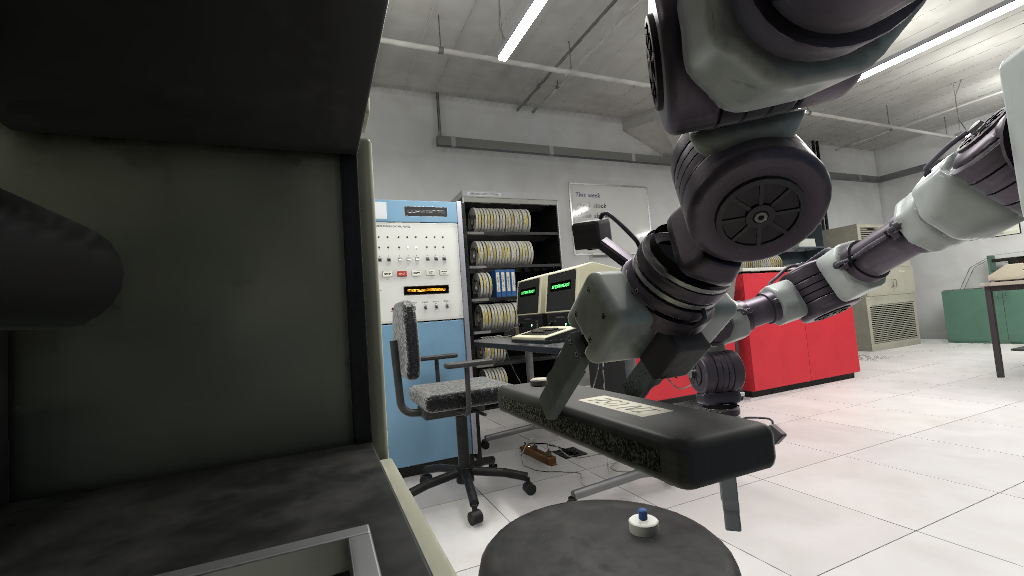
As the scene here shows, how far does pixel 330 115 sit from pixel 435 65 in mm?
4434

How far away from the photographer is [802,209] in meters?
0.226

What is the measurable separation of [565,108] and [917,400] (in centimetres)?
440.8

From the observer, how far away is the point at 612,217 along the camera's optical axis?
34.3 cm

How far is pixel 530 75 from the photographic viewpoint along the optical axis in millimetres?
4652

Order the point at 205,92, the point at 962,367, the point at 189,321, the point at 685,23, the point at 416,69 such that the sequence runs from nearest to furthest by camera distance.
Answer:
the point at 685,23 < the point at 205,92 < the point at 189,321 < the point at 416,69 < the point at 962,367

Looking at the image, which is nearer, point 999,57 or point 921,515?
point 921,515

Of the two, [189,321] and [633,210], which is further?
[633,210]

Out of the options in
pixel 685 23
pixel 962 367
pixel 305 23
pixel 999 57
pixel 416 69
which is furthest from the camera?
pixel 999 57

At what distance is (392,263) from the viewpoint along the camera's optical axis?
2.578 meters

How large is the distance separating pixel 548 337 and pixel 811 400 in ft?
9.579

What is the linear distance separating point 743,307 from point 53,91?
35.44 inches

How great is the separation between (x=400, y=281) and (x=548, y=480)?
1.361 metres

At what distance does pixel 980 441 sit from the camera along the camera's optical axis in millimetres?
2460

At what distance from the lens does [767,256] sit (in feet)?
0.820

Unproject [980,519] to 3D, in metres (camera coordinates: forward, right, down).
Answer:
(1.651, 1.724, 0.852)

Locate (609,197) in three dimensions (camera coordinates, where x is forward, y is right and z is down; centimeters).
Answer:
(566.0, 123.0, -114.2)

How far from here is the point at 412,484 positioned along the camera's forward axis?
245.3 centimetres

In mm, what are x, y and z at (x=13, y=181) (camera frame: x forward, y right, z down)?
(411, -456, -97)

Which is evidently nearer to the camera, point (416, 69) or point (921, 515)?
point (921, 515)

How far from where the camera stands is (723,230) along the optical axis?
24.0 cm

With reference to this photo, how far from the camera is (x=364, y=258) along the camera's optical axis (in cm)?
52.5

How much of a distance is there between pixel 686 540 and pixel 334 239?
0.584 metres
